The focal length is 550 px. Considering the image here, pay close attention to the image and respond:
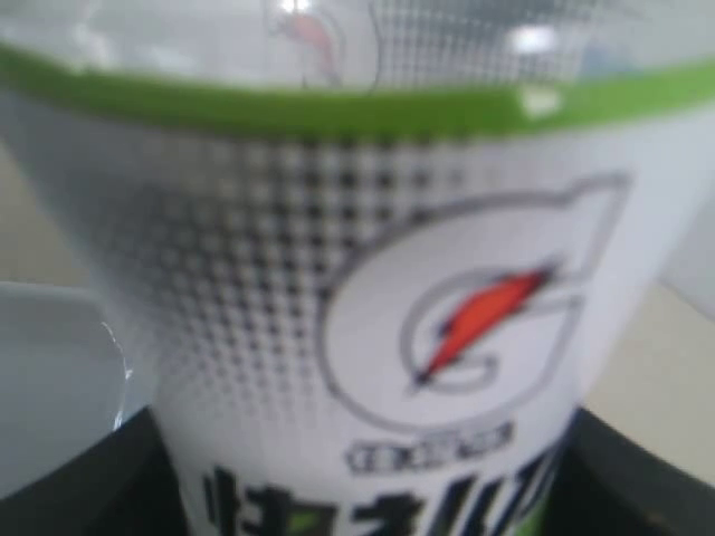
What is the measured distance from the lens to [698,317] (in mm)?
331

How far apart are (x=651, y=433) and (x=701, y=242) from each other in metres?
0.14

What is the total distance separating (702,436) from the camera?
24.9 centimetres

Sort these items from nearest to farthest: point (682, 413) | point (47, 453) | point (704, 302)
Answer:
point (47, 453)
point (682, 413)
point (704, 302)

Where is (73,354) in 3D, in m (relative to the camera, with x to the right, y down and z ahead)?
(-0.095, 0.036, 0.187)

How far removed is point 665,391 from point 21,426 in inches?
10.55

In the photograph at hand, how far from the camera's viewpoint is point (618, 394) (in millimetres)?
255

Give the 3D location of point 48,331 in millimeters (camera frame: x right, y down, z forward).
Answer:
(-106, 29, 192)

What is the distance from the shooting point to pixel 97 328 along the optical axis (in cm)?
19.6

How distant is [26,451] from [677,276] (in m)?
0.35

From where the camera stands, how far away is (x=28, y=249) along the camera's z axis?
22.1 cm

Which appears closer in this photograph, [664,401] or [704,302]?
[664,401]

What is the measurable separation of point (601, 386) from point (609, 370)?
1.5 centimetres

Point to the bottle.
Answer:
[280,269]

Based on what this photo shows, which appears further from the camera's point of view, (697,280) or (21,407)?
(697,280)

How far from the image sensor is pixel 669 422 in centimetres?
25.0

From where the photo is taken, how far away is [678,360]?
0.955 ft

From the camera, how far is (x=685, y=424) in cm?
25.2
